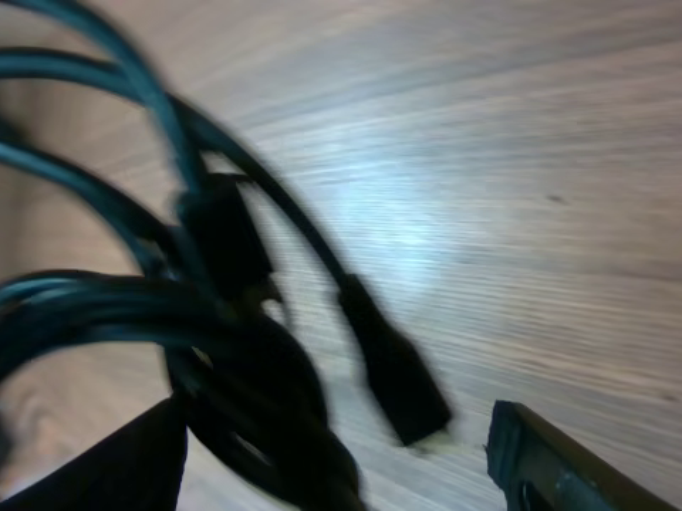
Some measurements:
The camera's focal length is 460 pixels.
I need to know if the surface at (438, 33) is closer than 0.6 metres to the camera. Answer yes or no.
Yes.
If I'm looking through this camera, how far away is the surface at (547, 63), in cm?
Roughly 22.5 centimetres.
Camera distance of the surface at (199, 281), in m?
The depth is 0.098 metres.
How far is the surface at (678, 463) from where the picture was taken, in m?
About 0.182 metres.
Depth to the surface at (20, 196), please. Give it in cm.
Close to 81.2 centimetres.
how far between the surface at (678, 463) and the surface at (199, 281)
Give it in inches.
Straight line: 7.9 inches.
